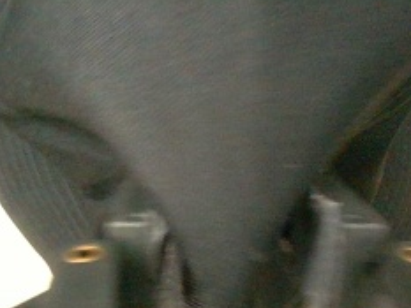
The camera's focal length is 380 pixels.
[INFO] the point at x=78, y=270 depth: 6.9 centimetres
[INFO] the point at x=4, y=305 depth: 33.7 centimetres
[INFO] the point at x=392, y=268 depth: 7.3 centimetres
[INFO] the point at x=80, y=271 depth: 6.9 centimetres
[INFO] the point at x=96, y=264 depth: 7.1 centimetres
